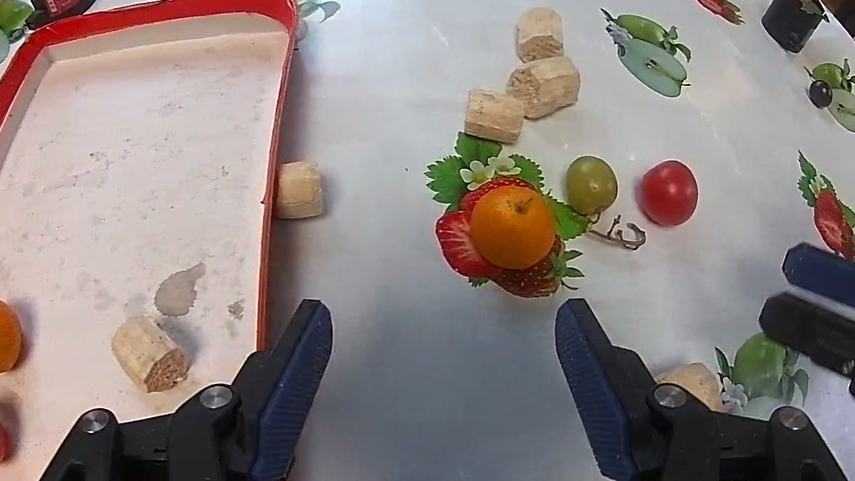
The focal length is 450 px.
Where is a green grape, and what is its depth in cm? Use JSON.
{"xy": [591, 183], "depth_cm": 20.0}
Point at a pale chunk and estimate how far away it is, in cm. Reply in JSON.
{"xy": [300, 190], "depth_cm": 17.6}
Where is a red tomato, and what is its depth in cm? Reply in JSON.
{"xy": [667, 192], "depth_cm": 20.0}
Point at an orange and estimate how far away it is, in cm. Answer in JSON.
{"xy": [513, 226], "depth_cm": 17.4}
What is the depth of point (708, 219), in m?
0.223
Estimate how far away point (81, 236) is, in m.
0.166
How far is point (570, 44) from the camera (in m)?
0.282
